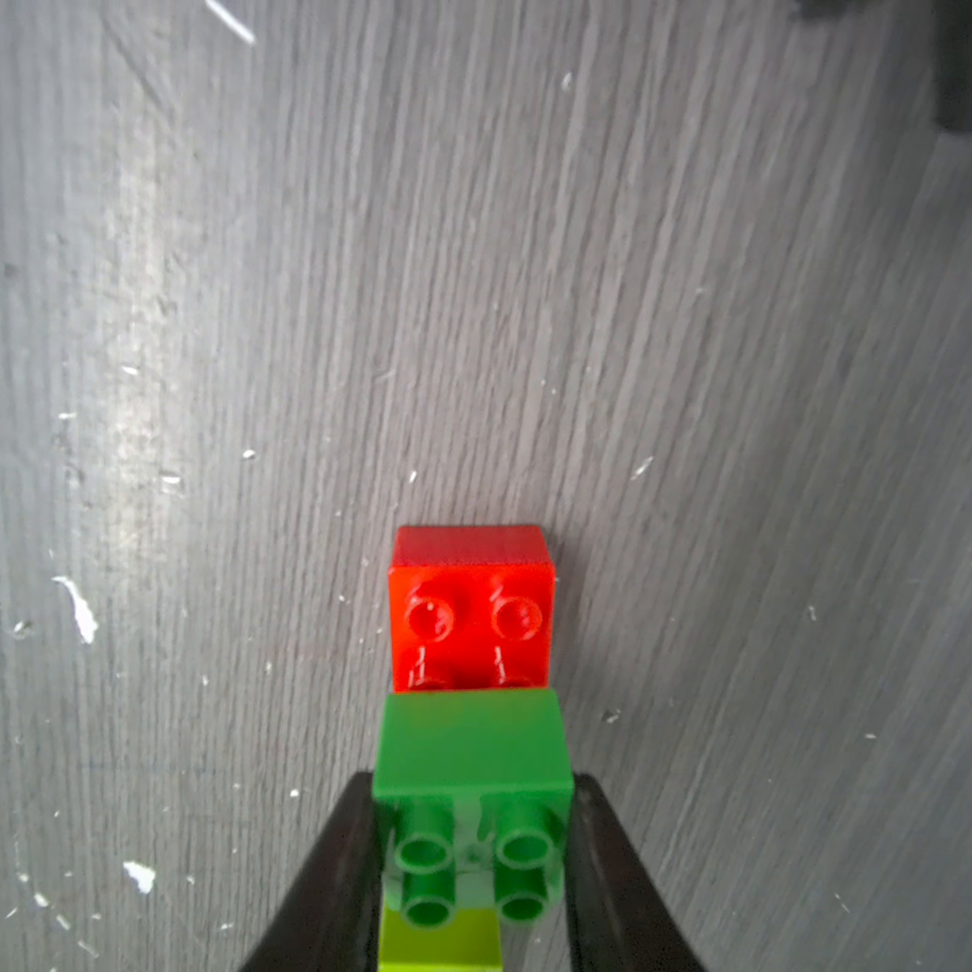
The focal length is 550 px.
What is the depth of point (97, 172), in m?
0.096
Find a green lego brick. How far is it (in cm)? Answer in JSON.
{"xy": [475, 784], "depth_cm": 8.4}
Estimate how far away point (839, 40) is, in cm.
9.6
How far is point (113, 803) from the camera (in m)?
0.138
